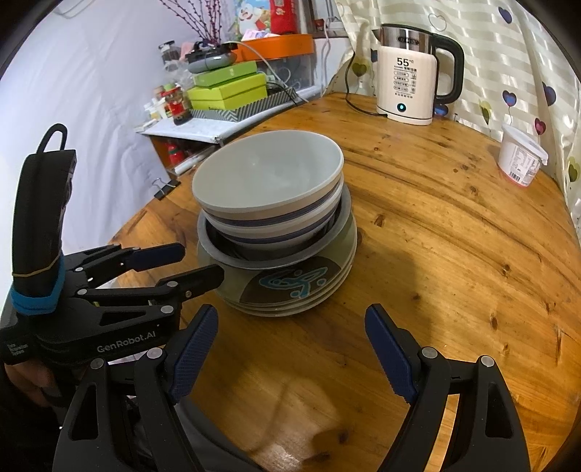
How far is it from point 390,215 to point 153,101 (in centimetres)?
112.4

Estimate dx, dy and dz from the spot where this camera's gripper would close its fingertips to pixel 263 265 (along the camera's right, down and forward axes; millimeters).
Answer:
(-18, -24, 14)

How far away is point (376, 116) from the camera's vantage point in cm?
42.7

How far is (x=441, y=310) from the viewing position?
0.161 meters

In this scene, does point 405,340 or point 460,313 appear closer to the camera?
point 405,340

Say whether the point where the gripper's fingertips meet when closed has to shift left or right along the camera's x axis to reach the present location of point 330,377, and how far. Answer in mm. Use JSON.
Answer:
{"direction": "right", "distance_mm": 29}

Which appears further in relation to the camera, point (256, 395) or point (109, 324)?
point (256, 395)

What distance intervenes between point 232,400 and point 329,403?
0.076 metres

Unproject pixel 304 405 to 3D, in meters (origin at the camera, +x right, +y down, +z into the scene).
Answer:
(0.011, 0.119, 0.136)

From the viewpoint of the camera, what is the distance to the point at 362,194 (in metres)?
0.263

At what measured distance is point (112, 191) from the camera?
0.841m

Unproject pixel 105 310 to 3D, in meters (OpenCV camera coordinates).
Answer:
(-0.095, 0.033, 0.082)

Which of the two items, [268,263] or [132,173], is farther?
[132,173]

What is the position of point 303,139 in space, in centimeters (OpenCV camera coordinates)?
(1.2, -9.1, 17.5)

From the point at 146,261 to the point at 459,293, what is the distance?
29.3 centimetres

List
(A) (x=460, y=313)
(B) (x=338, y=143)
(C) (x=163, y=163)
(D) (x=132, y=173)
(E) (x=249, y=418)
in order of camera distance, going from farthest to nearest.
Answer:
1. (C) (x=163, y=163)
2. (D) (x=132, y=173)
3. (B) (x=338, y=143)
4. (A) (x=460, y=313)
5. (E) (x=249, y=418)

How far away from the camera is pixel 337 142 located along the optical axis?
0.353 metres

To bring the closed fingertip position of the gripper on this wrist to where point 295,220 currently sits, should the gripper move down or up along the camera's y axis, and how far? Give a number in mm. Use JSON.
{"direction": "up", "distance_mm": 52}

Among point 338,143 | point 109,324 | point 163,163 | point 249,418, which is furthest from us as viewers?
point 163,163

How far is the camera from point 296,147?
178 mm

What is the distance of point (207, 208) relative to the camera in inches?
5.11

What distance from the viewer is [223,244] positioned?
0.169 m

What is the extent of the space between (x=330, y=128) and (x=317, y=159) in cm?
28.8

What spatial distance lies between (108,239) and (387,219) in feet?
4.267

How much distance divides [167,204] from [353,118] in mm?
416

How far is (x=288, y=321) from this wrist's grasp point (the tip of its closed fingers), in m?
0.059

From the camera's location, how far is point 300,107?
0.508m
